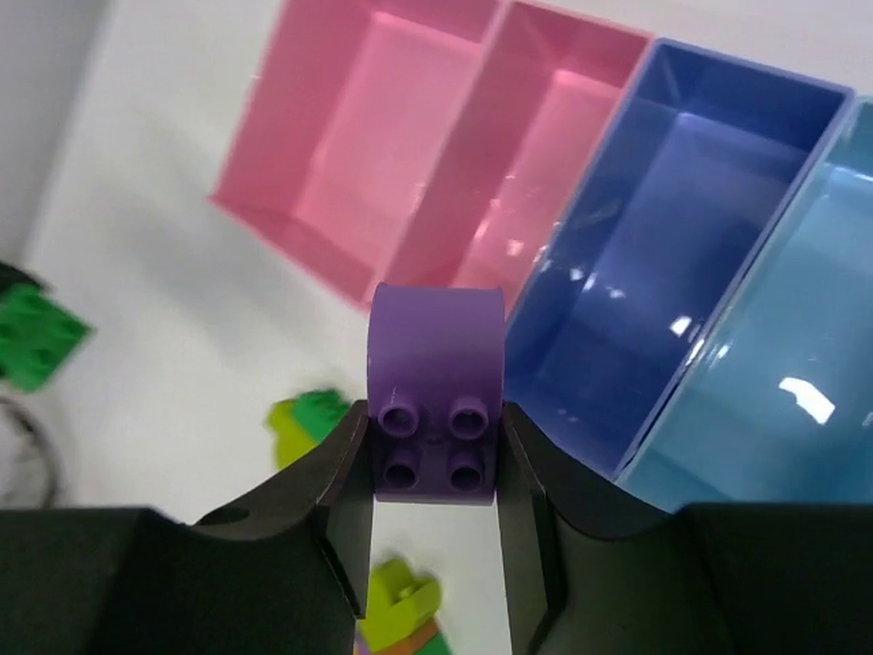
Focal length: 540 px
> Length of the purple brick (longest side)? No need to be exact.
~2 inches.
> Can the hand, opened 2.2 inches, get around the purple brick?
Yes.
> Camera-wise, the purple brick or the purple-blue tray, which is closer?
The purple brick.
